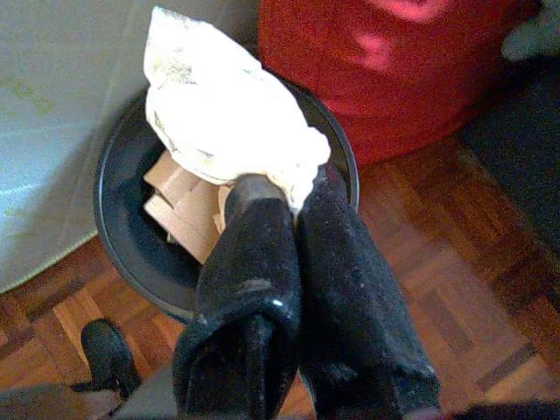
measured distance point (129, 129) to the crumpled white paper wad at (218, 105) = 397mm.
lens-to-black waste bin at (122, 236) distance = 430mm.
the crumpled white paper wad at (218, 105) depth value = 93mm.
relative depth point (129, 129) wrt point (315, 176) = 357mm.
estimated 3D distance, the black waste bin at (122, 236) to point (101, 195) = 56mm.
